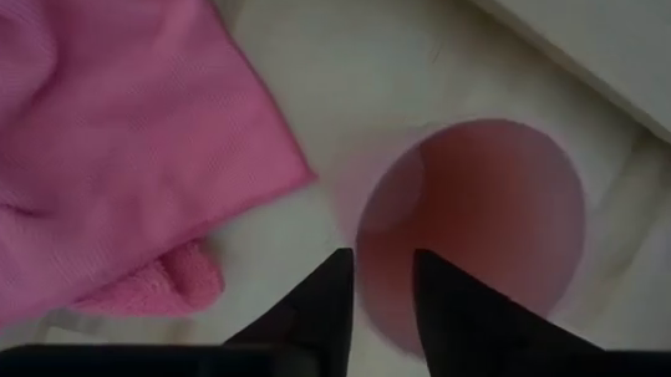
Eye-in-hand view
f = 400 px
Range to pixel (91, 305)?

Around 0.179 m

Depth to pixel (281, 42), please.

Around 0.204 m

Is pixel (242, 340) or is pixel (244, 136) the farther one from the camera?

Pixel (244, 136)

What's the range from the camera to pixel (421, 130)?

Around 0.227 m

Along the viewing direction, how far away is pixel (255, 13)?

Around 0.199 m

